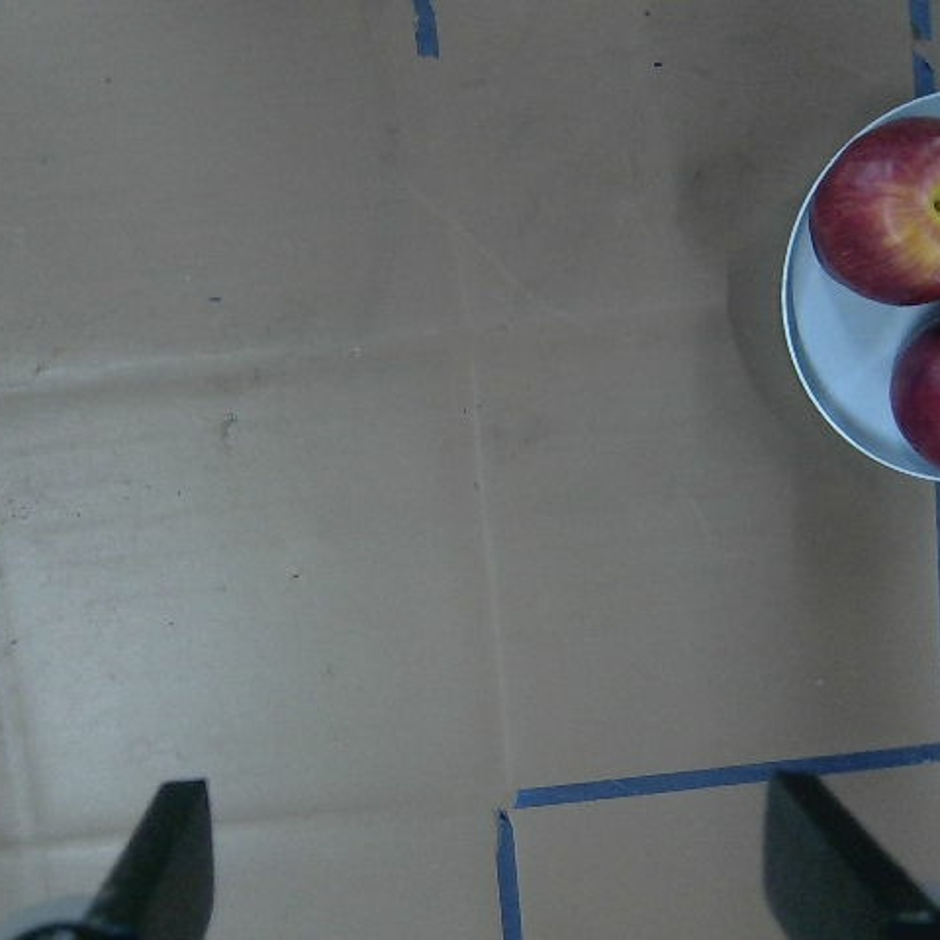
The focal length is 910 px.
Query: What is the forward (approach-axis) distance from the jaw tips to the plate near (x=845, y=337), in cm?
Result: Approx. 29 centimetres.
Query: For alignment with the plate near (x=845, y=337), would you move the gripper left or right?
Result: The answer is right.
